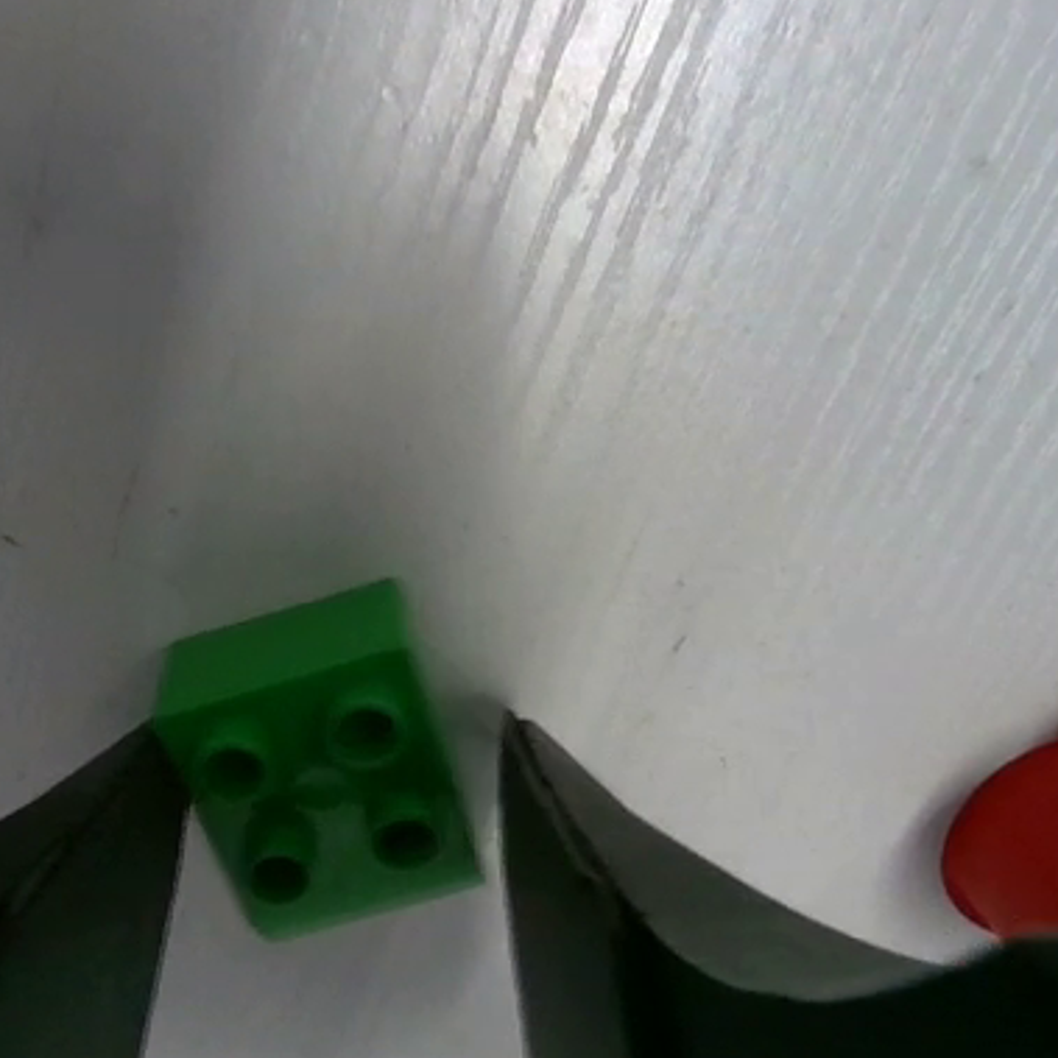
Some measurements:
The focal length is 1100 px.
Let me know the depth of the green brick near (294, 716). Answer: 13.0 centimetres
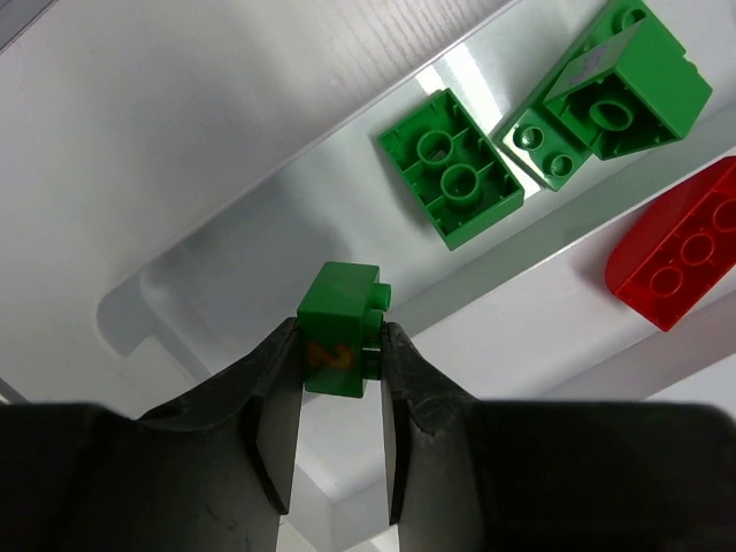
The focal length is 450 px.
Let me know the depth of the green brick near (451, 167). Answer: 16.0 centimetres
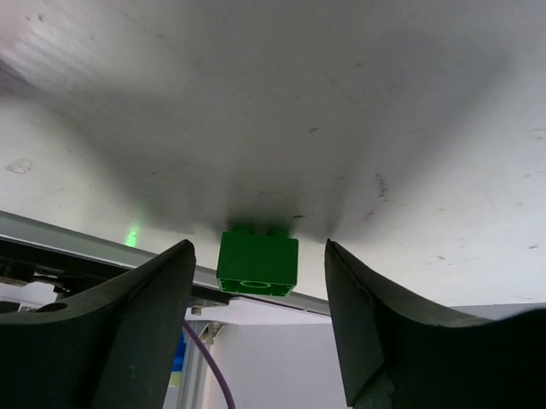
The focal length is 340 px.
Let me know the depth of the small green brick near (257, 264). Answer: 13.4 centimetres
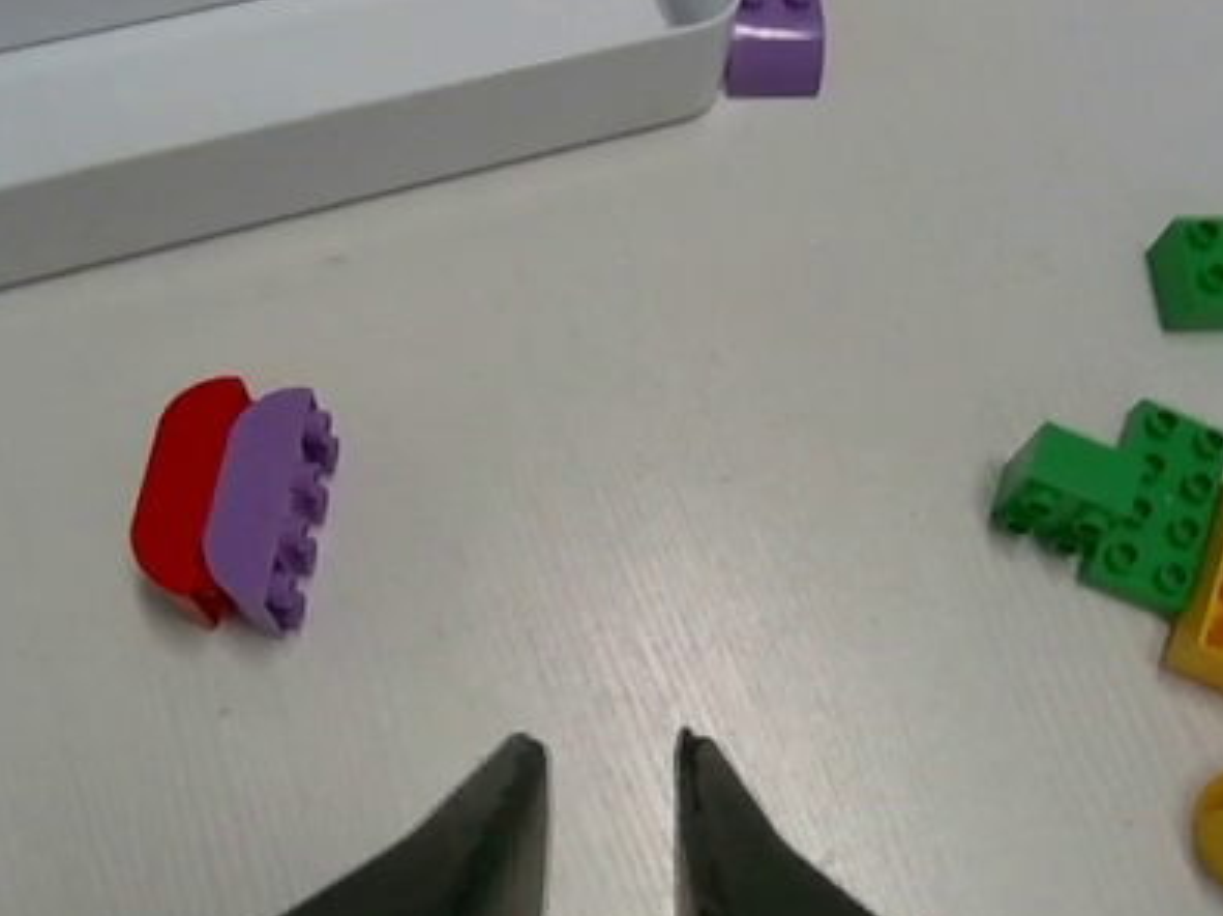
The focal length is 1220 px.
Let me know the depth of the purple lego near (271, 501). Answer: 32.1 centimetres
